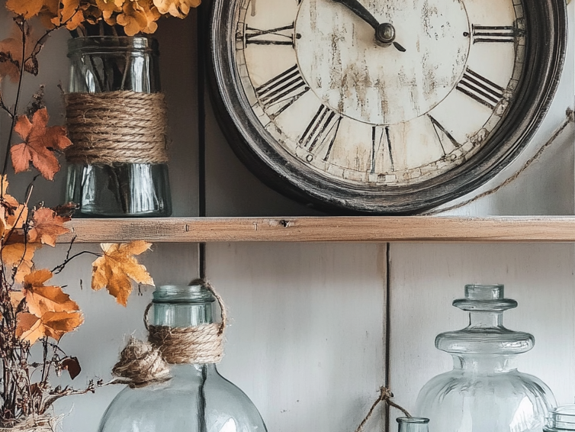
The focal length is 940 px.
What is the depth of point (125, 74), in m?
0.991
